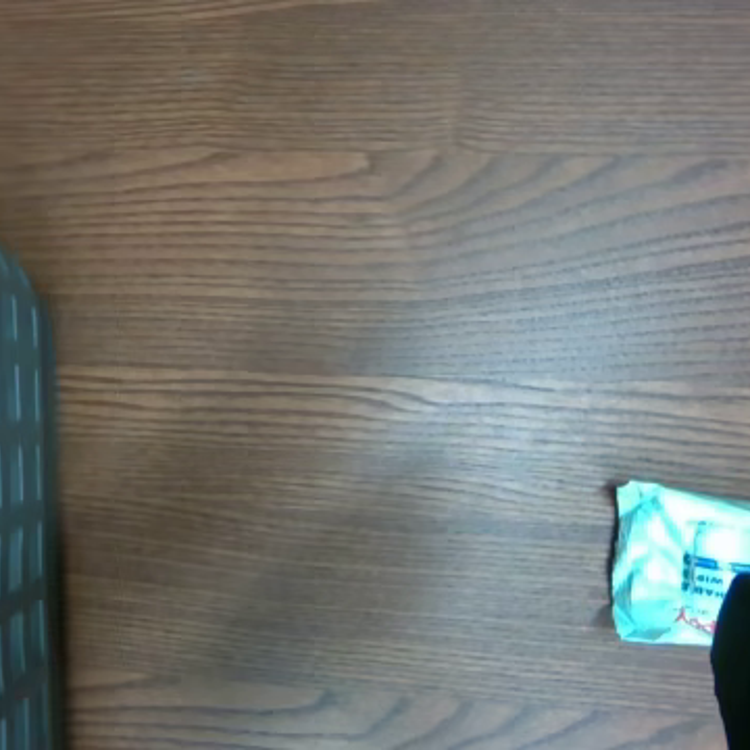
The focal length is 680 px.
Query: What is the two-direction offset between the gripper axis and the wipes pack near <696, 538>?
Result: 17.7 cm right; 13.4 cm down
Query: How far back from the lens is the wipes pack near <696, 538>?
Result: 31.4 cm
